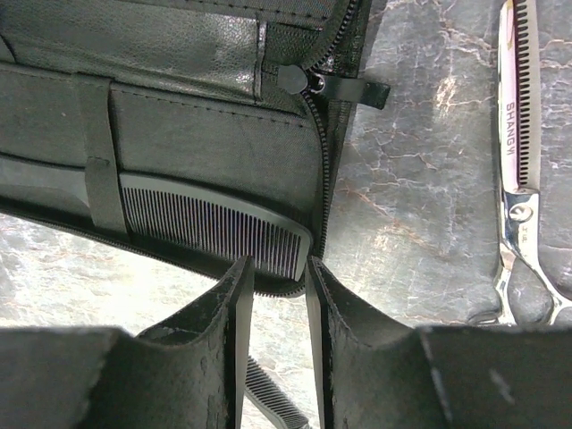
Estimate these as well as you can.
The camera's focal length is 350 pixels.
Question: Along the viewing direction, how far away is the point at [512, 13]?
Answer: 0.103 metres.

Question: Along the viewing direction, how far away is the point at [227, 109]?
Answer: 0.136 metres.

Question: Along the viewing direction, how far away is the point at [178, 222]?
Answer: 0.171 metres.

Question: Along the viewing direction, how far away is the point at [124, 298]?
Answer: 0.231 metres.

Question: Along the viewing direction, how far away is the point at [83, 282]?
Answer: 0.235 metres.

